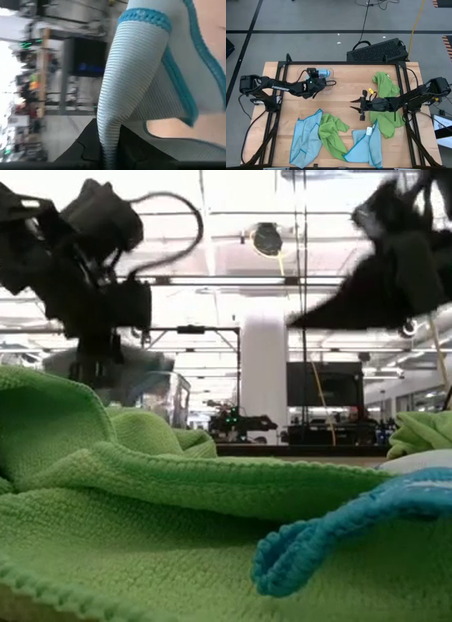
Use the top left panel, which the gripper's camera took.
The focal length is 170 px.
- Looking at this frame, how far are the fingertips from the light blue towel at 109,139? Measure in mm.
- 29 millimeters
